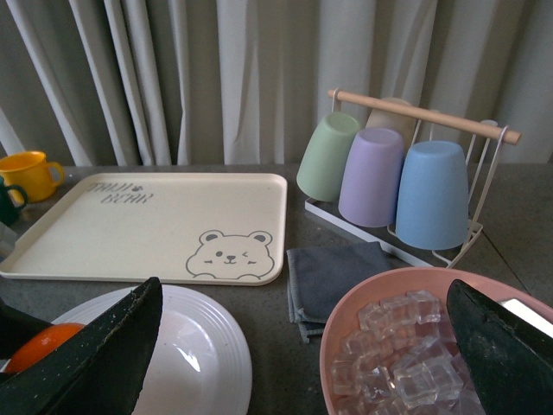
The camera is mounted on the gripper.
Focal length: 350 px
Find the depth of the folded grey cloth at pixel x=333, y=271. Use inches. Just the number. 16.2
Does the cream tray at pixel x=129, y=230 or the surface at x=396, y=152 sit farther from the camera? cream tray at pixel x=129, y=230
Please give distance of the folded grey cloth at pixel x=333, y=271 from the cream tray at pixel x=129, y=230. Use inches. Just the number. 12.3
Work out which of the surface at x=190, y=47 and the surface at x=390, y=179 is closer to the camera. surface at x=390, y=179
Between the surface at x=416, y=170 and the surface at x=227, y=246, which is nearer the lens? surface at x=416, y=170
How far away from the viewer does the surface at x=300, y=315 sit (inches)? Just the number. 14.3
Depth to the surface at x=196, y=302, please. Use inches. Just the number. 14.6
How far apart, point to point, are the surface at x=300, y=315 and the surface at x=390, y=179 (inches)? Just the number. 7.0
